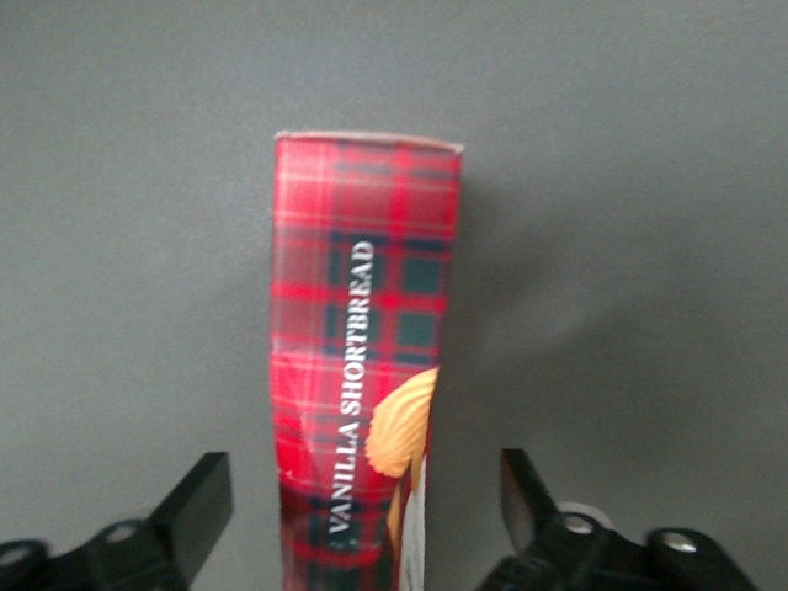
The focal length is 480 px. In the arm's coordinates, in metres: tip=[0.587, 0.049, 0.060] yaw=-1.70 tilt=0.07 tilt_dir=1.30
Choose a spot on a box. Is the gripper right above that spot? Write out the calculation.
Box: at (356, 369)
Spot straight below the gripper: (362, 454)
Offset right in the picture ≈ 0.007 m
Offset up in the picture ≈ 0.046 m
Picture right, in the arm's axes = (cos(yaw), sin(yaw)) = (cos(-1.70), sin(-1.70)) = (-0.129, -0.992)
Picture up, in the arm's axes = (-sin(yaw), cos(yaw)) = (0.992, -0.129)
Move = offset right * picture right + offset up * picture up = 0.007 * (-0.129, -0.992) + 0.046 * (0.992, -0.129) = (0.045, -0.013) m
Goal = tip + move = (0.587, 0.049) + (0.045, -0.013) = (0.632, 0.036) m
Distance to move = sqrt(0.045^2 + (-0.013)^2) = 0.047 m
Lined up (within 0.02 m)? 0.047 >= 0.02, so no
